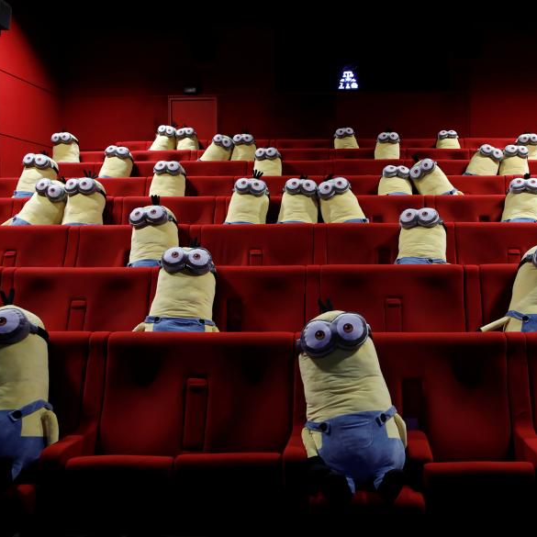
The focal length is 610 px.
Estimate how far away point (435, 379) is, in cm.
370.3
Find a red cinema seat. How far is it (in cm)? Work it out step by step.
Location: (396, 296)
Edges: (309, 292), (464, 303)
Apparent size = sqrt((464 - 309)**2 + (303 - 292)**2) = 155 px
Actual size ~ 123.9 cm
Depth = focal length * actual size / apparent size = 610 * 123.9 / 155 = 487.6 cm
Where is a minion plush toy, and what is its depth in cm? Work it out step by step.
Location: (349, 411)
Edges: (329, 312), (362, 485)
Apparent size = sqrt((362 - 329)**2 + (485 - 312)**2) = 176 px
Actual size ~ 97.2 cm
Depth = focal length * actual size / apparent size = 610 * 97.2 / 176 = 336.9 cm
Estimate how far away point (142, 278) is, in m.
4.899
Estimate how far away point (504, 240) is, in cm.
574.1
